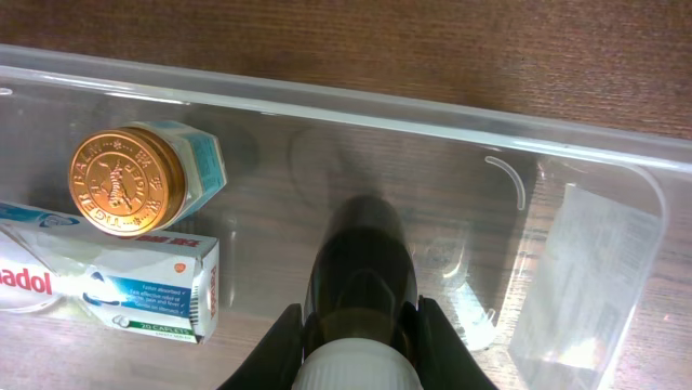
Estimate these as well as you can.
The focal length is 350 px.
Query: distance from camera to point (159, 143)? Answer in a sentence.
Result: I'd say 127 mm.
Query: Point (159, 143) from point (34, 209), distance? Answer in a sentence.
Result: That's roughly 106 mm.
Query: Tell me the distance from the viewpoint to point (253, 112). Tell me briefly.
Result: Somewhere near 169 mm.
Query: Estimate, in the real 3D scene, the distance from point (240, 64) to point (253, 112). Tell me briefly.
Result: 22 mm or so.
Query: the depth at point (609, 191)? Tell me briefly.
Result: Looks like 165 mm.
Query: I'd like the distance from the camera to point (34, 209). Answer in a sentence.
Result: The camera is 176 mm from point (34, 209).
